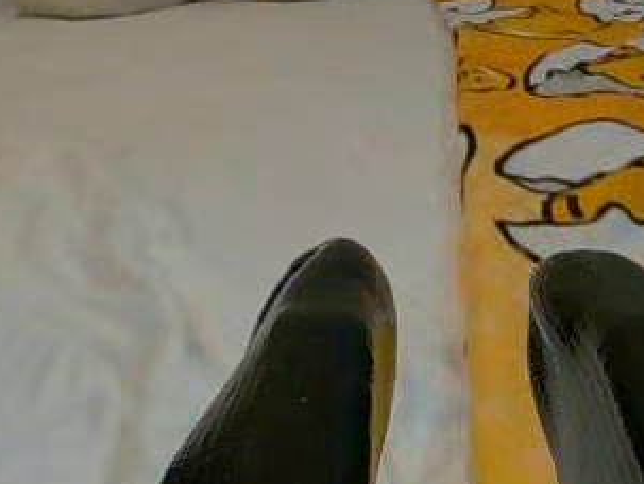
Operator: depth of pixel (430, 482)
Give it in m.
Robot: Somewhere near 0.286 meters.
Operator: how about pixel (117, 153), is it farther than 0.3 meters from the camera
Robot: yes
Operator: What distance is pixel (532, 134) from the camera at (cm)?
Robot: 54.4 centimeters from the camera.
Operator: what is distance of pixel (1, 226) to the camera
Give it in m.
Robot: Somewhere near 0.512 meters.
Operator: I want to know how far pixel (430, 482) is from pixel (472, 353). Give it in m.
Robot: Around 0.065 meters.
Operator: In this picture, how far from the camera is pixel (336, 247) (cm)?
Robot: Estimated at 10.0 centimeters.
